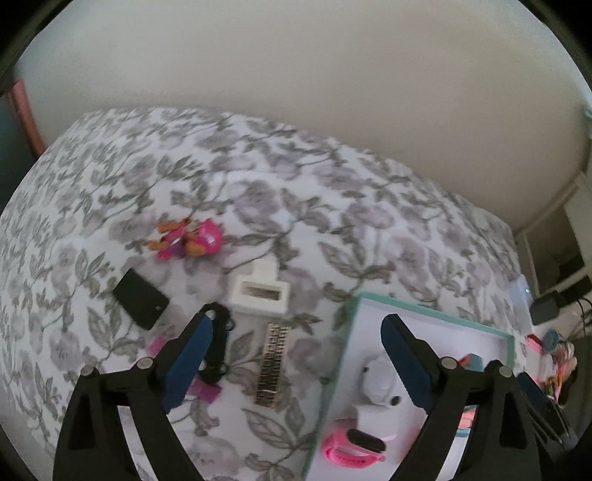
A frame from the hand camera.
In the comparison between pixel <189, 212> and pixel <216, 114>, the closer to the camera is pixel <189, 212>.
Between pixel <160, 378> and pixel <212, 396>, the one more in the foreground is pixel <160, 378>.
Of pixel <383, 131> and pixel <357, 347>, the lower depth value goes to pixel <357, 347>.
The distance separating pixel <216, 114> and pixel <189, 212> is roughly 0.247 m.
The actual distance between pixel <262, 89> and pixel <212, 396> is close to 0.476 m.
